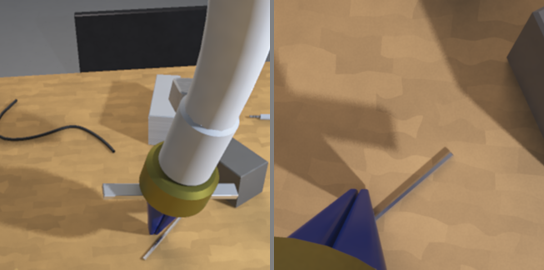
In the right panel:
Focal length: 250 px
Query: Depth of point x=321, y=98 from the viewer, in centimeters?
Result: approx. 13.0 cm
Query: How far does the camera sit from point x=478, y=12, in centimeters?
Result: approx. 11.2 cm
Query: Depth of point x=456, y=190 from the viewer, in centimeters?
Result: approx. 11.6 cm
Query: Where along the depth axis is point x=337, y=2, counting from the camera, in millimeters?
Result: approx. 127 mm
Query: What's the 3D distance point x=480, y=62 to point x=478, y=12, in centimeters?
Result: approx. 2.2 cm
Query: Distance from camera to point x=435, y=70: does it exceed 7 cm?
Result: yes
